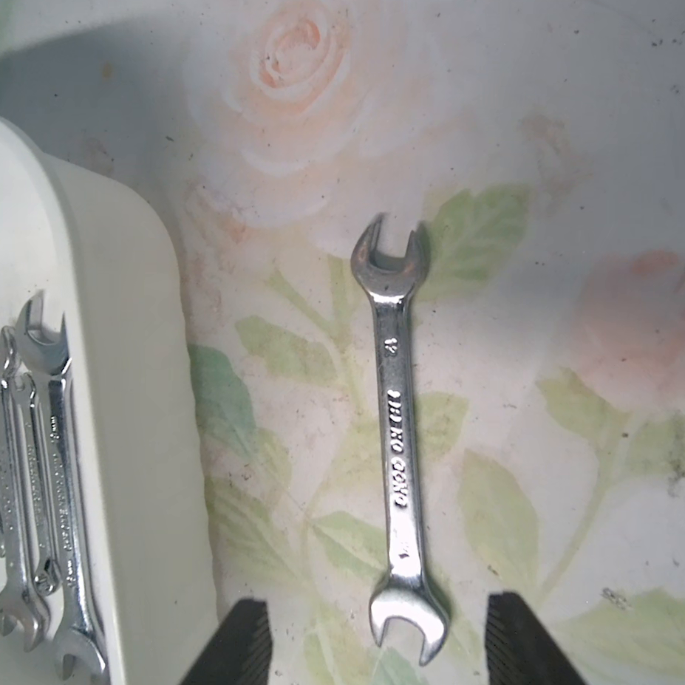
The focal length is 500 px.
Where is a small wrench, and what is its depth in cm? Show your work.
Location: (25, 387)
Edge pixels: (25, 371), (48, 594)
Size in pixels = √((48 - 25)² + (594 - 371)²) = 224 px
True size ≈ 10.4 cm
Distance = focal length · true size / size in pixels = 500 · 10.4 / 224 = 23.2 cm
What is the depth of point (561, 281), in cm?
16.6
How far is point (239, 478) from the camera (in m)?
0.210
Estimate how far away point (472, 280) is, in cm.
17.5
